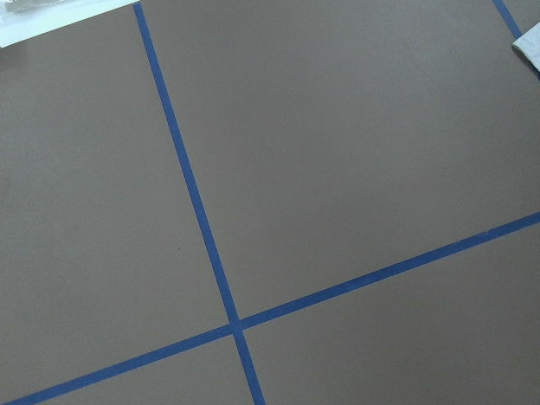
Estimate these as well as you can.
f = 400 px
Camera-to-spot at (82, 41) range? approximately 48.6 centimetres
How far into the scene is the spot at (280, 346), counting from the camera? approximately 39.4 centimetres
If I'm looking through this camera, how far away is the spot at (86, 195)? approximately 44.0 centimetres
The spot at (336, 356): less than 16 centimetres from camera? no
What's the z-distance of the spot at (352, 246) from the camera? approximately 41.2 centimetres
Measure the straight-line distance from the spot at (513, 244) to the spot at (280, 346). approximately 25.5 centimetres
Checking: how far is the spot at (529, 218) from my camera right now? approximately 40.9 centimetres
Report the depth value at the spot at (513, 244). approximately 40.4 centimetres
